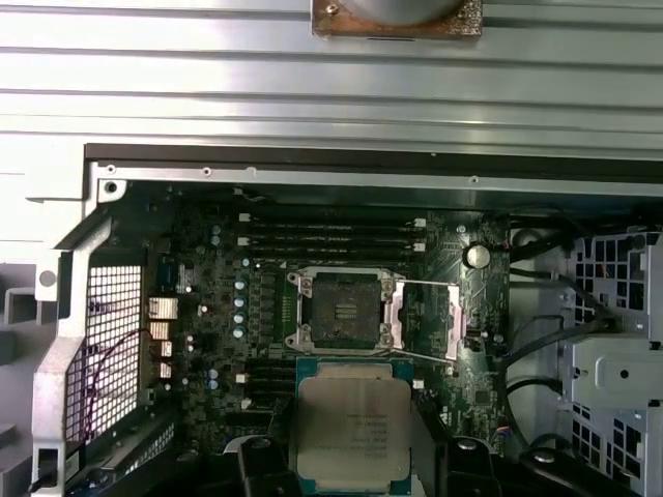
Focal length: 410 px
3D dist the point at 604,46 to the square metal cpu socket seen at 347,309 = 34.8 cm
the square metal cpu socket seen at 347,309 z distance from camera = 35.8 cm
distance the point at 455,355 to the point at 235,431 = 19.9 cm
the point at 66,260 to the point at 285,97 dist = 24.2 cm
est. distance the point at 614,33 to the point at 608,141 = 10.4 cm
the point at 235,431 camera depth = 35.6 cm
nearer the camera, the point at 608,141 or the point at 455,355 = the point at 455,355
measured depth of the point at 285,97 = 38.5 cm
